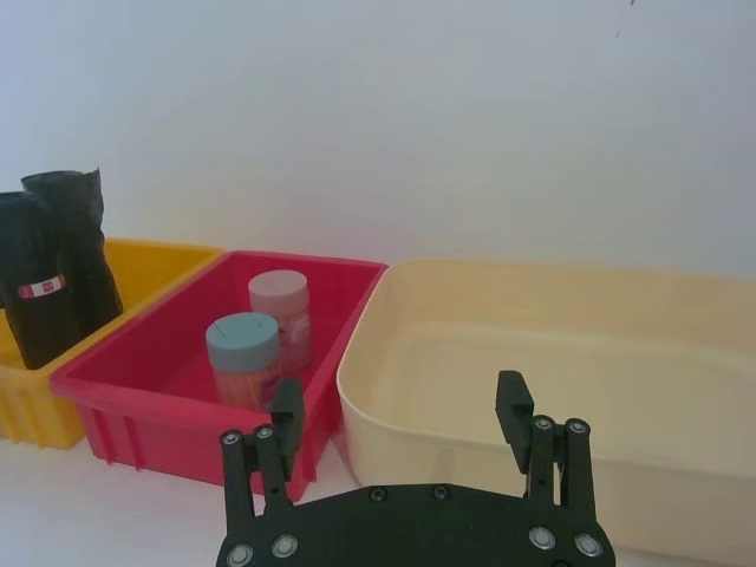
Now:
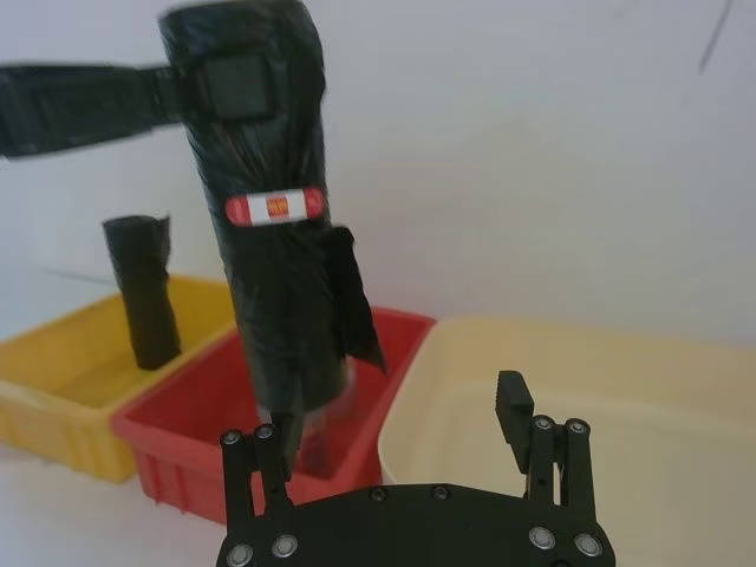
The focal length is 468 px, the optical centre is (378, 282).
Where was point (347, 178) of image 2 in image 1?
[289, 126]
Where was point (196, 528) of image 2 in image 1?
[154, 482]
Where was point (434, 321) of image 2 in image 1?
[385, 266]
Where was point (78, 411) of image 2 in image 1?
[11, 374]
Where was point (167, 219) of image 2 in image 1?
[95, 173]
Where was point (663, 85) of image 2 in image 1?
[599, 18]
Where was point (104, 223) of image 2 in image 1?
[24, 179]
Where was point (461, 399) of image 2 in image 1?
[416, 341]
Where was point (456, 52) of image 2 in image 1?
out of view
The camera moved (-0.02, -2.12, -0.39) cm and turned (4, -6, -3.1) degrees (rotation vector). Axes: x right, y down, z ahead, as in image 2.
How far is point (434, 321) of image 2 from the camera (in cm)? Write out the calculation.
Match in image 1: (385, 266)
Lens distortion: small
Without the rotation = (385, 266) rotated by (-4, 6, 3.1) degrees = (434, 300)
Shift in y = 300 − 321 = -21 px
Pixels from centre = 300 − 282 = 18 px
Depth = (focal length × move down − pixels from centre × move ahead) ÷ shift = (468 × (-2.12) − 18 × (-0.39)) ÷ (-21) = (-992.16 − (-7.02)) ÷ (-21) = -985.14 ÷ (-21) = 46.9 cm
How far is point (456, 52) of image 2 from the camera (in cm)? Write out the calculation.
Match in image 1: out of view, so can't triangulate
Estimated depth ≈ 44.9 cm
